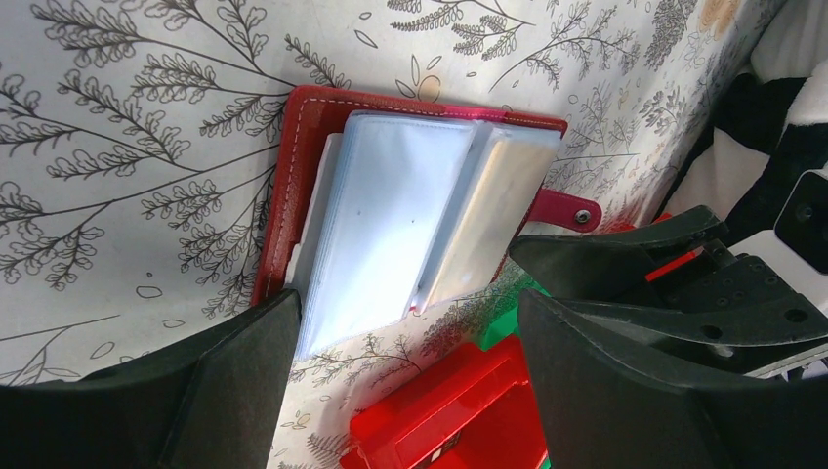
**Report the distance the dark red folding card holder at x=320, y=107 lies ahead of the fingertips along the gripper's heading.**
0.7 inches

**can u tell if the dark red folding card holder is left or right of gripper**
left

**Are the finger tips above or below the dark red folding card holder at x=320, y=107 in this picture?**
below

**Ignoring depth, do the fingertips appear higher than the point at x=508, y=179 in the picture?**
no

